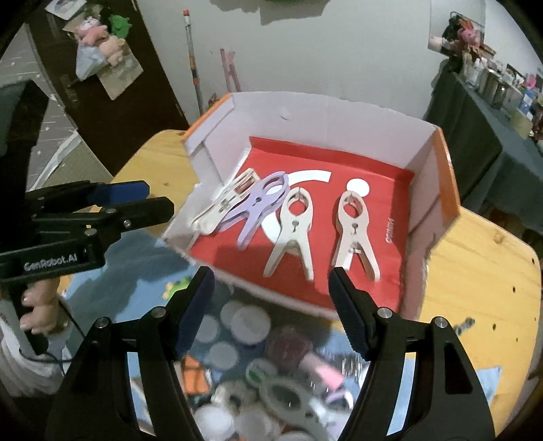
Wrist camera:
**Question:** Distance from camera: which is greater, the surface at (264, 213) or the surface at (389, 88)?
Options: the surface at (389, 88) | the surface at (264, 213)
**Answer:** the surface at (389, 88)

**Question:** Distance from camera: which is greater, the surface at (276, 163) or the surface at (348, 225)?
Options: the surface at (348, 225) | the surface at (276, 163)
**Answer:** the surface at (276, 163)

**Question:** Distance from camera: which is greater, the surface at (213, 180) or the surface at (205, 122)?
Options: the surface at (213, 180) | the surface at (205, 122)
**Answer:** the surface at (213, 180)

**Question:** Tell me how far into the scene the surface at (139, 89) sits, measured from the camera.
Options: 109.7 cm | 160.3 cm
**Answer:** 109.7 cm

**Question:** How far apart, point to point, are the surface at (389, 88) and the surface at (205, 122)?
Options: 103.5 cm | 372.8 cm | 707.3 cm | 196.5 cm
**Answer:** 103.5 cm

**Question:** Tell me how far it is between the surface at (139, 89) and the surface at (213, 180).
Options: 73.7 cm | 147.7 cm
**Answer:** 147.7 cm

